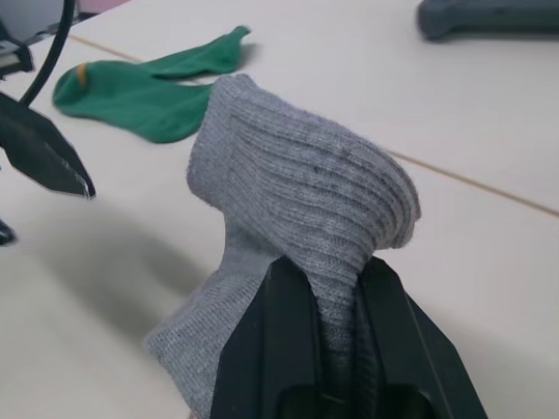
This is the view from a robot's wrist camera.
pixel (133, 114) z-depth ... 40.7 centimetres.
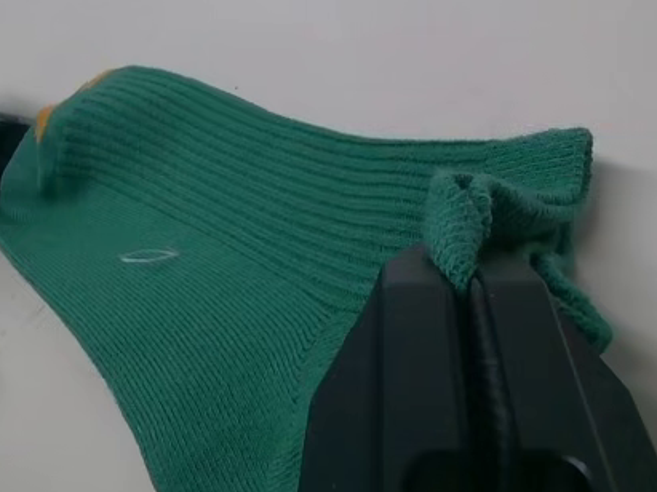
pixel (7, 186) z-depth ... 20.9 centimetres.
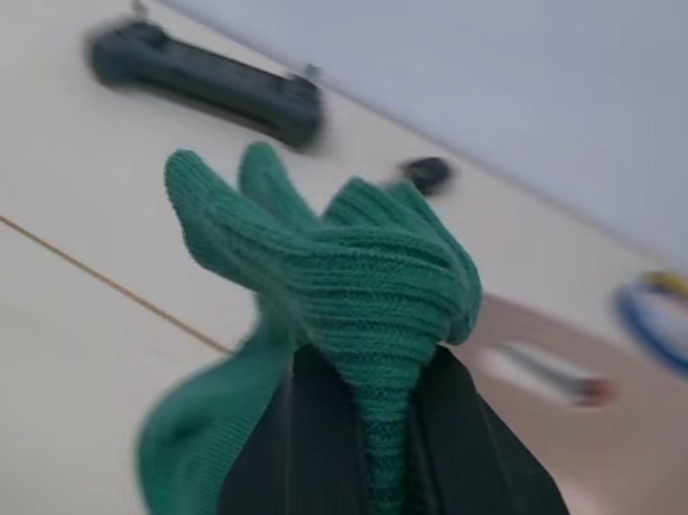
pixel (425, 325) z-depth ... 7.5 centimetres.
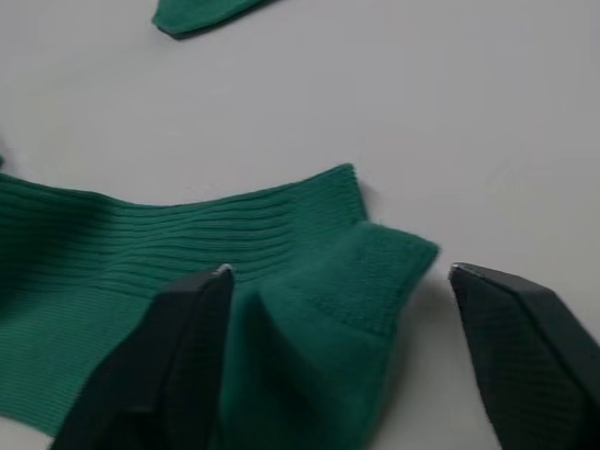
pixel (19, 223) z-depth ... 13.2 centimetres.
